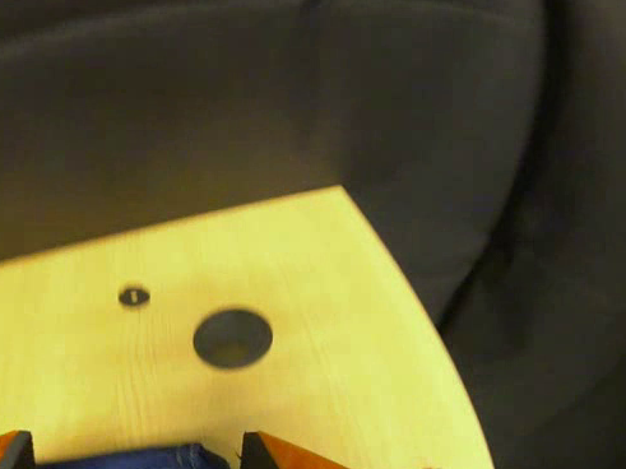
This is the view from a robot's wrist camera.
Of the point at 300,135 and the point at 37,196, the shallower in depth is the point at 37,196.
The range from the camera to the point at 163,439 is 23 cm.
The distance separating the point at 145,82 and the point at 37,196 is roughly 14 cm.
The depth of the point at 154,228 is 37 cm.
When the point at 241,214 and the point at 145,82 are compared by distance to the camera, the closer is the point at 145,82.
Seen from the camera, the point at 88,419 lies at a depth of 23 cm.
